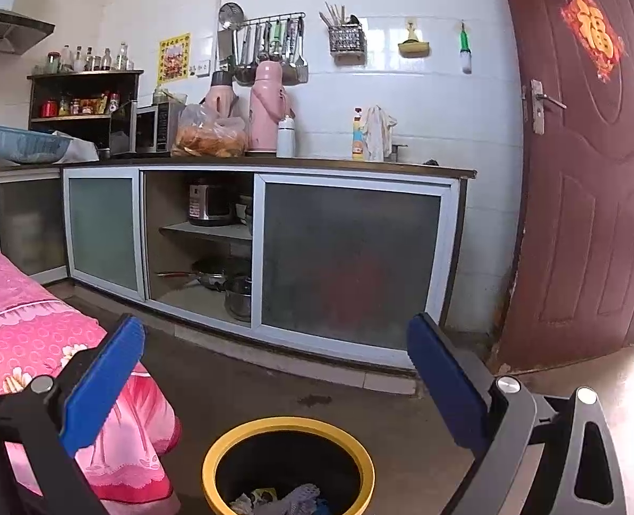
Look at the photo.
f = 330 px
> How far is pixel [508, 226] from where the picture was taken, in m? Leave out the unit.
1.29
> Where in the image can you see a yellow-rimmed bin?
[288, 488]
